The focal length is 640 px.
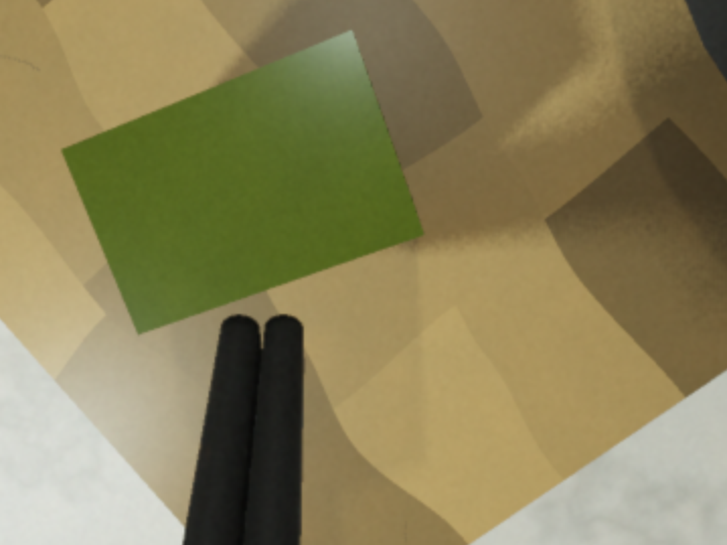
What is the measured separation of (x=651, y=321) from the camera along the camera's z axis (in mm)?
156

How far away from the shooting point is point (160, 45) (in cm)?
14.9

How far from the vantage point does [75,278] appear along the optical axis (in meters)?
0.161

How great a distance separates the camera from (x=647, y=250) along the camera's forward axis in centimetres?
15.3

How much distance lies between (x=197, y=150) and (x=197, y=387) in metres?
0.080

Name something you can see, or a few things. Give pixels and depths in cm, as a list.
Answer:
- block (246, 185): 10.6 cm

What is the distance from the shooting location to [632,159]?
5.86 inches

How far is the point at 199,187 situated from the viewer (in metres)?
0.107

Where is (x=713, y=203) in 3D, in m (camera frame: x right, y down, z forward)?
(0.079, -0.016, 0.150)

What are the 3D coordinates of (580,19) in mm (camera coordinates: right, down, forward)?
(48, -56, 144)

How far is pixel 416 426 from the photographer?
0.164 meters

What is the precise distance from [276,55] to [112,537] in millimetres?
136

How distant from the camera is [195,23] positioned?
14.7cm

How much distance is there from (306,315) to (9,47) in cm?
9.9
